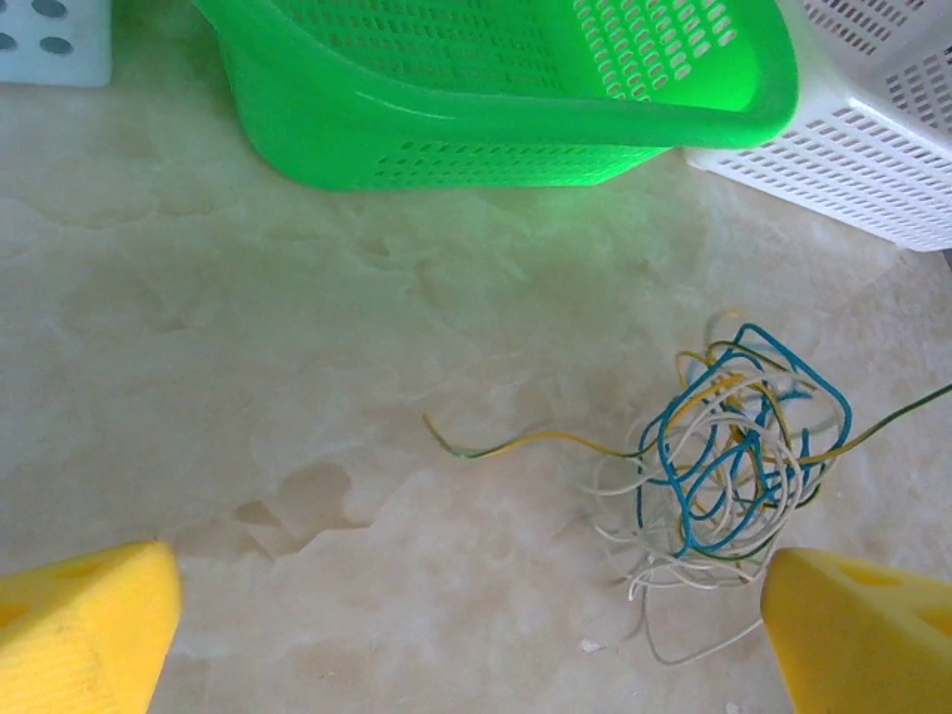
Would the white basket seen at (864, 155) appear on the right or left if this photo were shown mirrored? left
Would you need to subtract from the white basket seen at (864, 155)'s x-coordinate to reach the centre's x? yes
